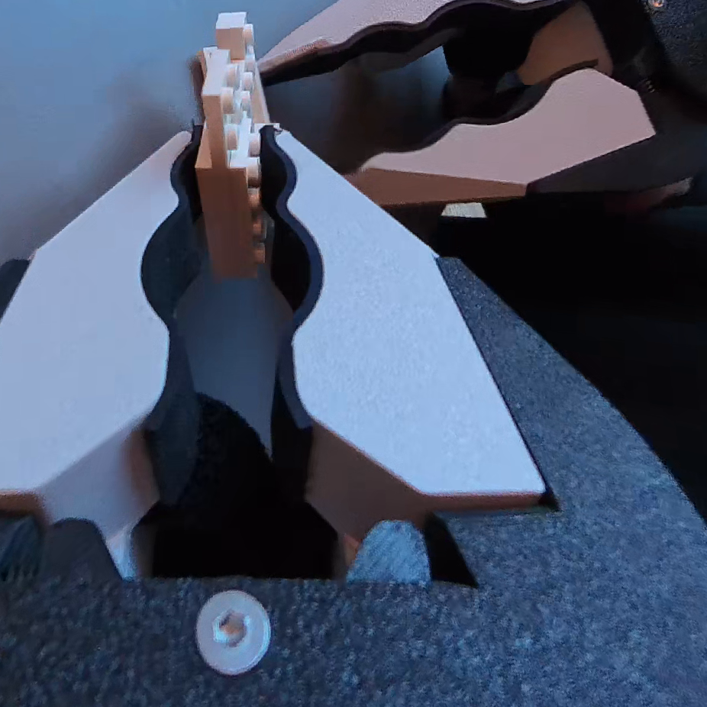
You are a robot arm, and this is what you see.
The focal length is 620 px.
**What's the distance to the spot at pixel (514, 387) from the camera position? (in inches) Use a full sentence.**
The camera sees the spot at pixel (514, 387) at a depth of 3.3 in.

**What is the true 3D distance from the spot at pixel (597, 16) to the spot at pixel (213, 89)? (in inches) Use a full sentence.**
Measured in 3D, the distance from the spot at pixel (597, 16) to the spot at pixel (213, 89) is 5.7 in.

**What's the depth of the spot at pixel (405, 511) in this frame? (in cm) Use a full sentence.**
From the viewpoint of this photo, the spot at pixel (405, 511) is 7.2 cm away.

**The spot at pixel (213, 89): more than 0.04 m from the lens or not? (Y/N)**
Y.

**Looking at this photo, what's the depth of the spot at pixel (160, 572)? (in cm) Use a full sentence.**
The depth of the spot at pixel (160, 572) is 15.6 cm.

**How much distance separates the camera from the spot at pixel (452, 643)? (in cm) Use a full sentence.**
Measured from the camera, the spot at pixel (452, 643) is 5.8 cm away.

